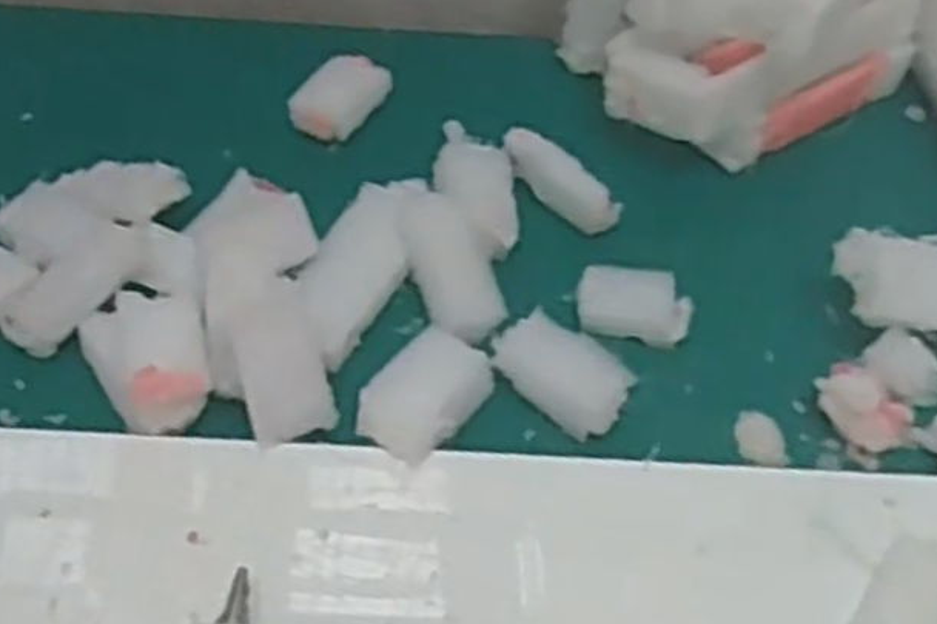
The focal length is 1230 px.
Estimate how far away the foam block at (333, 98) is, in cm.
60.7
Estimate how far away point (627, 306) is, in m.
0.52
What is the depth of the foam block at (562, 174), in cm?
57.0
